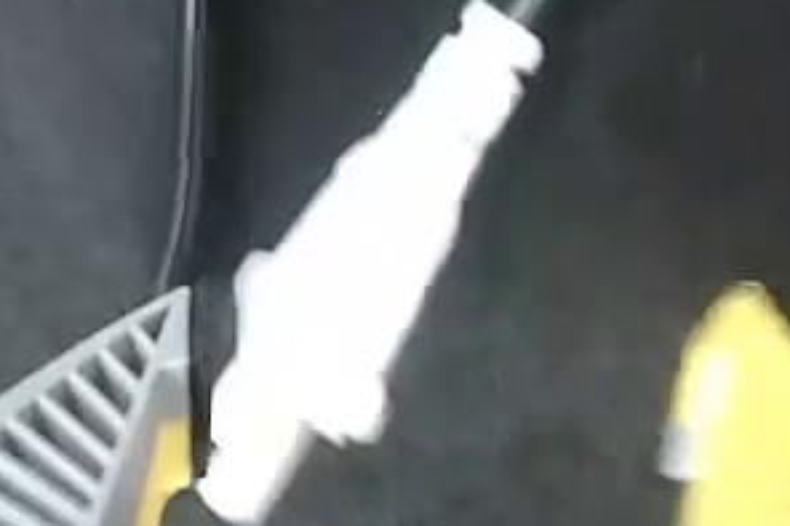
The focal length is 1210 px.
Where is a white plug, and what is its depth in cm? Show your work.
Location: (329, 303)
Edges: (238, 521), (444, 40)
Size in the image = √((444 − 238)² + (521 − 40)²) = 523 px
Real size ≈ 5.1 cm
Depth = focal length × real size / size in the image = 1210 × 5.1 / 523 = 11.8 cm
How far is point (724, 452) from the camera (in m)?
0.102
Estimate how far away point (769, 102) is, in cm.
12.0
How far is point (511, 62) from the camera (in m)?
0.115
